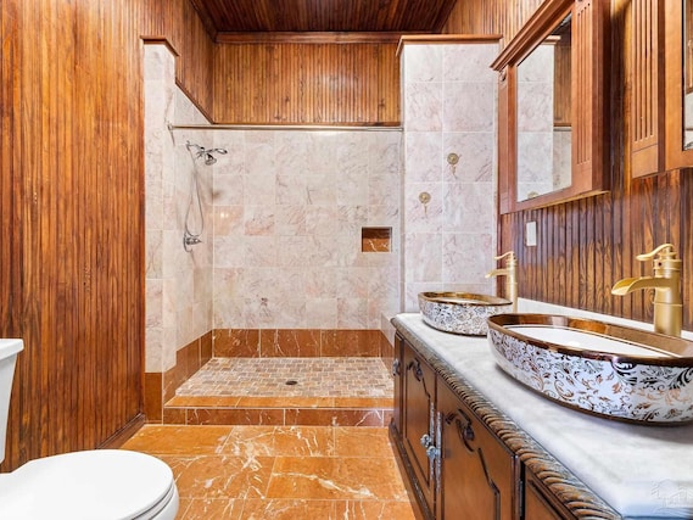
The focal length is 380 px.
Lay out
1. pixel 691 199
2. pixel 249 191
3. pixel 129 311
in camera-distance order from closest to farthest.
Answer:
pixel 691 199 < pixel 129 311 < pixel 249 191

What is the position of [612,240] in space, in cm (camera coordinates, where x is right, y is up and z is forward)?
(87, 6, 131)

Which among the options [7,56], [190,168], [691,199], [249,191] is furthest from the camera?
[249,191]

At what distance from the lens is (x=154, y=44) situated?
230 cm

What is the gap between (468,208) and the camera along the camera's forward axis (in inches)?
95.7

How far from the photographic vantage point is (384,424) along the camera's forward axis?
234 centimetres

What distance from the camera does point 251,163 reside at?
342 cm

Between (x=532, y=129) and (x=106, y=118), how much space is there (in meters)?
2.06

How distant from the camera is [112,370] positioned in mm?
1959

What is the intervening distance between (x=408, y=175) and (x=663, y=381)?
1.96m

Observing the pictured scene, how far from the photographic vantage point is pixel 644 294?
3.84 ft

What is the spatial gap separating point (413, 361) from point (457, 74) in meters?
1.82

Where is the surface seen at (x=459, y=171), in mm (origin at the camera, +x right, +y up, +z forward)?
(703, 555, 2431)

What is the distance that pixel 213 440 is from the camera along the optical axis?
7.01ft

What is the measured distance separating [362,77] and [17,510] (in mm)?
3584

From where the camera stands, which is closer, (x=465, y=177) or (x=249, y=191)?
(x=465, y=177)

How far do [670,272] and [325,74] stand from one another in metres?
3.21

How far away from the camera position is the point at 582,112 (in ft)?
4.49

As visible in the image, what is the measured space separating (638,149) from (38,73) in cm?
207

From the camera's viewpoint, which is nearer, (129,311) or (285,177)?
(129,311)

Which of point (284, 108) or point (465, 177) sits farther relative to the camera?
point (284, 108)

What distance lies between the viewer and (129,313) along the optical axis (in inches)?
84.2

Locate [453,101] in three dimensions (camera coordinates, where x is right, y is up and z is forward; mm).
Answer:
(664, 988, 2425)
